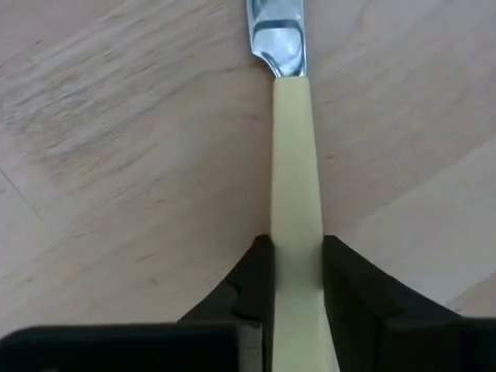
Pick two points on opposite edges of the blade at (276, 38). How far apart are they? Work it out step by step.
True size ≈ 1.4 cm
Opposite edges: (251, 39), (304, 37)
Apparent size = √((304 - 251)² + (39 - 37)²) = 53 px
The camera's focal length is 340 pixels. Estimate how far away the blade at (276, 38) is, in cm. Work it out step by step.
Depth = focal length × true size / apparent size = 340 × 1.4 / 53 = 9.0 cm
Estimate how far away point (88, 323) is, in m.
0.101
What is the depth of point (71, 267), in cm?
9.6
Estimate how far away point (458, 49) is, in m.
0.093
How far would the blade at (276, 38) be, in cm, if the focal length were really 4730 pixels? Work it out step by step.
Depth = focal length × true size / apparent size = 4730 × 1.4 / 53 = 124.9 cm
